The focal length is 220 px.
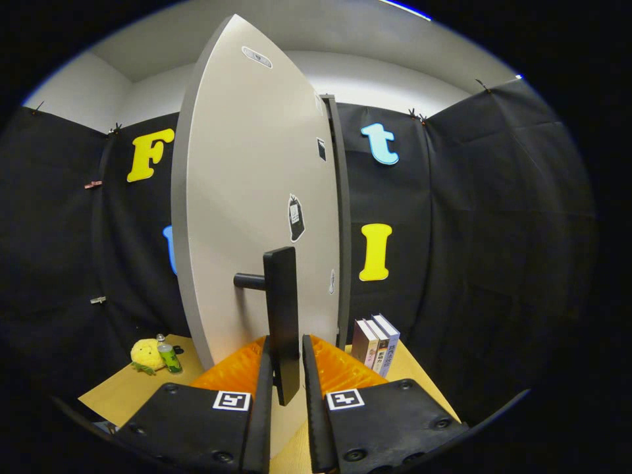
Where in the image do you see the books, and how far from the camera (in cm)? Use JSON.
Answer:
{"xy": [371, 342], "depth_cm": 49.5}

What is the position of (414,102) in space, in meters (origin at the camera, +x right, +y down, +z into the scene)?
(0.651, -0.962, 0.986)

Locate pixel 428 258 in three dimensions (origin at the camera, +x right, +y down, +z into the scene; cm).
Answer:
(57.5, 11.7, 99.1)

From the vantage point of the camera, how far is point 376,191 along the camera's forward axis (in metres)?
0.950

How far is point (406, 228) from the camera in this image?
974 millimetres

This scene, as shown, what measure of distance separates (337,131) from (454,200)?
75.7 cm

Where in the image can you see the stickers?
(295, 217)

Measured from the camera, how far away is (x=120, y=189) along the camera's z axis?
0.696m

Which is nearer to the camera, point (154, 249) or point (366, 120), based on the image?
point (154, 249)

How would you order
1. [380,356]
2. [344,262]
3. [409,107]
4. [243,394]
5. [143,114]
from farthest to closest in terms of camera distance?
[409,107]
[143,114]
[380,356]
[344,262]
[243,394]

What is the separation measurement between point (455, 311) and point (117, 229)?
5.296ft

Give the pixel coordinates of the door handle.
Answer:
(282, 315)

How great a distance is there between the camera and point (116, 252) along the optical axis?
686 mm

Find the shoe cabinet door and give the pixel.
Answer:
(251,198)

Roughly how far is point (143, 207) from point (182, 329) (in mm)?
677

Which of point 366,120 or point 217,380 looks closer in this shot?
point 217,380

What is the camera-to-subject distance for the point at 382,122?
960 millimetres

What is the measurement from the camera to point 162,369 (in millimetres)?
489

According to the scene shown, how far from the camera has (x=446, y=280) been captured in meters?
0.873

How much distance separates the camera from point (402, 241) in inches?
38.30

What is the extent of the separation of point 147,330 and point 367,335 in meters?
1.005
